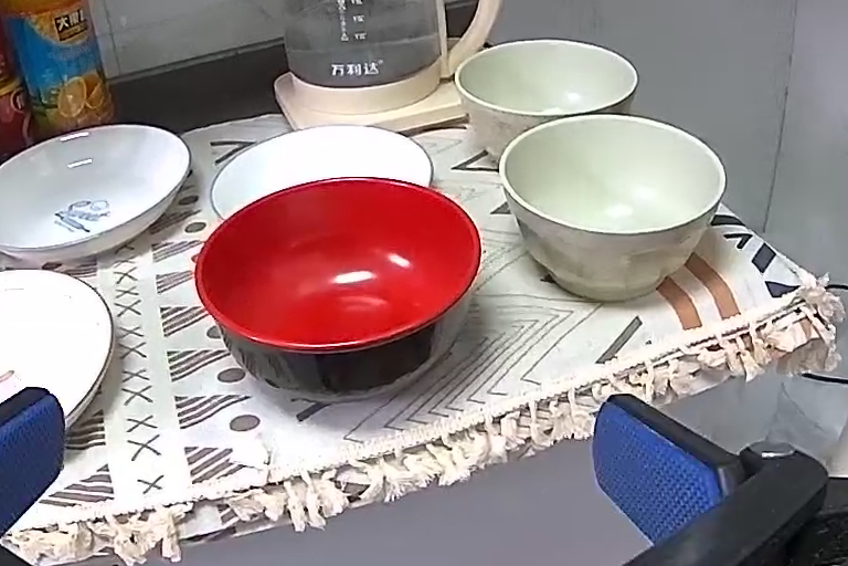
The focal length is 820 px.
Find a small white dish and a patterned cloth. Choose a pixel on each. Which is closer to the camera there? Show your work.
Small white dish: pixel (336, 150), depth: about 68.4 cm
Patterned cloth: pixel (182, 449), depth: about 44.8 cm
Depths: 44.8 < 68.4
Closer: patterned cloth
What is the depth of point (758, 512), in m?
0.073
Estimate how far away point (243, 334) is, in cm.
41.0
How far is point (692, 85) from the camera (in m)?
1.071
